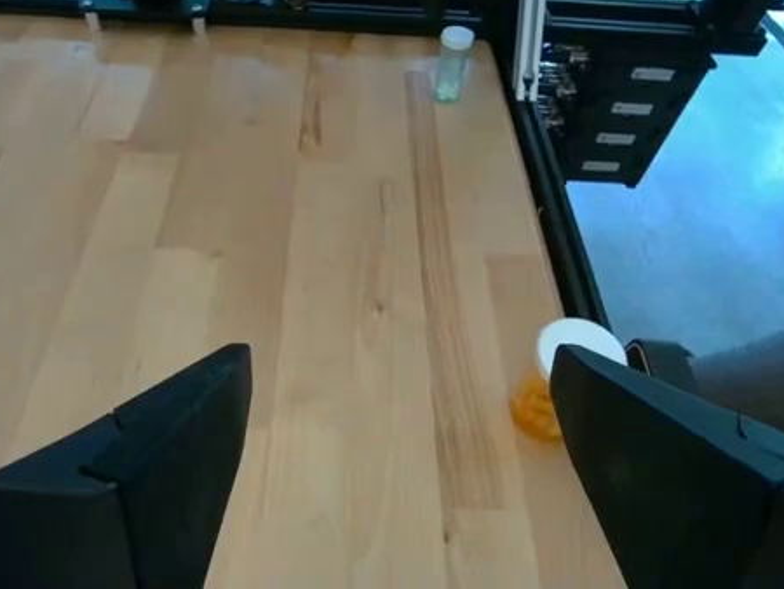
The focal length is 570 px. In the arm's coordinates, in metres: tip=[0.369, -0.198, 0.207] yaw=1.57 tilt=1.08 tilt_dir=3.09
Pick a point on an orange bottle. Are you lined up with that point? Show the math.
Orange bottle: at (530, 399)
Going straight down, the gripper lands: below the image
Gap right in the image ~ 0.110 m
Gap up in the image ~ 0.101 m
Image right, in the arm's axes = (cos(yaw), sin(yaw)) = (cos(1.57), sin(1.57)) = (0.001, 1.000)
Image up, in the arm's axes = (-sin(yaw), cos(yaw)) = (-1.000, 0.001)
Move = gap right * image right + gap up * image up = 0.110 * (0.001, 1.000) + 0.101 * (-1.000, 0.001) = (-0.101, 0.110) m
Target = tip + move = (0.369, -0.198) + (-0.101, 0.110) = (0.268, -0.088) m
Distance to move = sqrt((-0.101)**2 + 0.110**2) = 0.149 m
Lined up (within 0.02 m)? 0.149 >= 0.02, so no
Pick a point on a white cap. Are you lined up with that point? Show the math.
White cap: at (596, 335)
Going straight down, the gripper lands: below the image
Gap right in the image ~ 0.133 m
Gap up in the image ~ 0.115 m
Image right, in the arm's axes = (cos(yaw), sin(yaw)) = (cos(1.57), sin(1.57)) = (0.001, 1.000)
Image up, in the arm's axes = (-sin(yaw), cos(yaw)) = (-1.000, 0.001)
Move = gap right * image right + gap up * image up = 0.133 * (0.001, 1.000) + 0.115 * (-1.000, 0.001) = (-0.115, 0.133) m
Target = tip + move = (0.369, -0.198) + (-0.115, 0.133) = (0.254, -0.065) m
Distance to move = sqrt((-0.115)**2 + 0.133**2) = 0.176 m
Lined up (within 0.02 m)? 0.176 >= 0.02, so no
